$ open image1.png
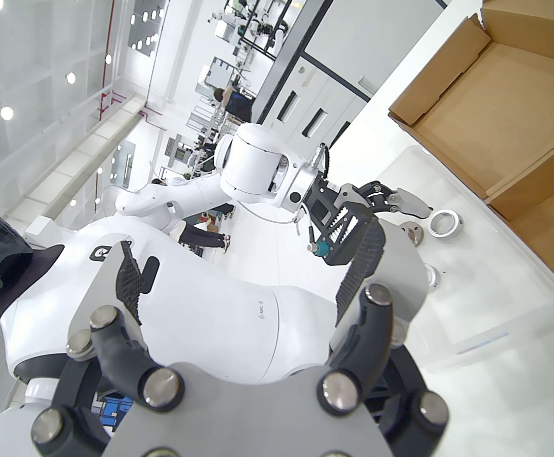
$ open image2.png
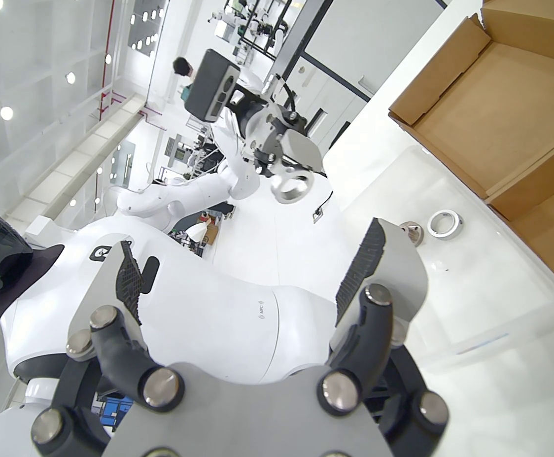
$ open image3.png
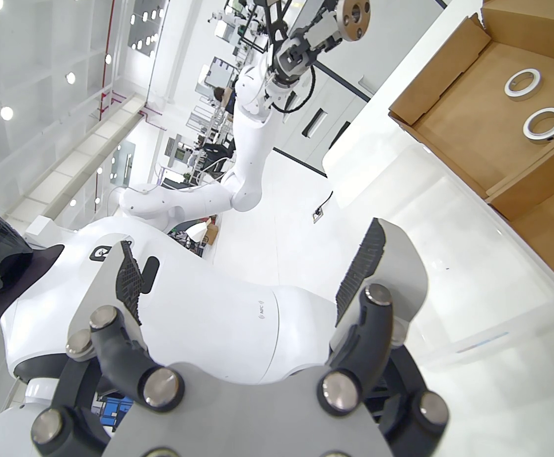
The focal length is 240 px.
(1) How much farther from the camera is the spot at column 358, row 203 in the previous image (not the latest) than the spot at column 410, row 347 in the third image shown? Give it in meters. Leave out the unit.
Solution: 0.234
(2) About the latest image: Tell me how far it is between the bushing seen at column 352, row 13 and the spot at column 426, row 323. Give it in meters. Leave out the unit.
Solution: 0.442
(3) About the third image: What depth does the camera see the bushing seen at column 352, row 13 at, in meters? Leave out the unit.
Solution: 0.274
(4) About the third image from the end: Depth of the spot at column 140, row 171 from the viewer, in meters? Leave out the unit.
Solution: 5.244
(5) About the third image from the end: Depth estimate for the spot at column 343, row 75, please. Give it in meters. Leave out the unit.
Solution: 0.854
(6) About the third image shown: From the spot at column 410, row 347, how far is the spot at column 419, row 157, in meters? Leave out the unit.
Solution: 0.363
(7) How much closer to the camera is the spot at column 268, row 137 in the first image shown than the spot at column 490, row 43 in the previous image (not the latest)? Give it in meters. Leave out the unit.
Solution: 0.119
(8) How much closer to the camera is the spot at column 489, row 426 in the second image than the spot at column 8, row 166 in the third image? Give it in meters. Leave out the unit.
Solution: 2.877
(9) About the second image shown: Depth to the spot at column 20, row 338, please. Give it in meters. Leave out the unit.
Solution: 0.278
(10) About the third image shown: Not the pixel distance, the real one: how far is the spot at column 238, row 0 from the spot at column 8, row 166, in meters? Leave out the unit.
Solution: 4.709
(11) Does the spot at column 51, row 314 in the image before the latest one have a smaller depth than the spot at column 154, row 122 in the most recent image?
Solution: Yep.
